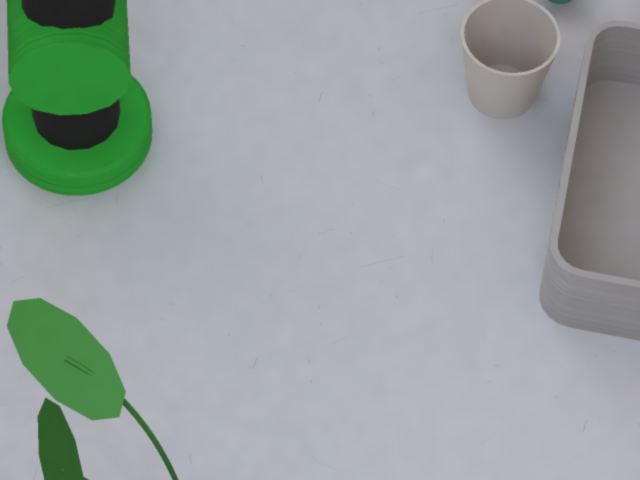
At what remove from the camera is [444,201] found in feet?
6.928

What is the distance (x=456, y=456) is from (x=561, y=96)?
385 mm

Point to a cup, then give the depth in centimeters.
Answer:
(507, 55), 217.9 centimeters

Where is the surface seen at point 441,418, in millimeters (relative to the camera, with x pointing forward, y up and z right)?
(1997, -150, 102)

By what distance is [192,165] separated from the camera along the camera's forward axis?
2124 millimetres

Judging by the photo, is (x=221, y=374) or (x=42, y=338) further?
(x=221, y=374)

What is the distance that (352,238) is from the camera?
6.852ft

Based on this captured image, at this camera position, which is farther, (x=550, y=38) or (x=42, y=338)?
(x=550, y=38)

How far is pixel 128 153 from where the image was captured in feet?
6.849

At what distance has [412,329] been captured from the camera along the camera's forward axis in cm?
204.1

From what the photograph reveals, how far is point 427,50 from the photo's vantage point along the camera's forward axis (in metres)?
2.199

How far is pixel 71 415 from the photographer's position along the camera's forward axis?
198.8 centimetres

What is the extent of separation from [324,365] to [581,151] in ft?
1.053

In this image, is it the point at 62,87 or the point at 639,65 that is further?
the point at 639,65

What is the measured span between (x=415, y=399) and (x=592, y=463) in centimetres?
15.7

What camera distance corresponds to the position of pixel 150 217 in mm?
2094

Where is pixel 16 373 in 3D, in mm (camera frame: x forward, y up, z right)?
(2007, -113, -256)

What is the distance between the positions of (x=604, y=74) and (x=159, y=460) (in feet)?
1.826
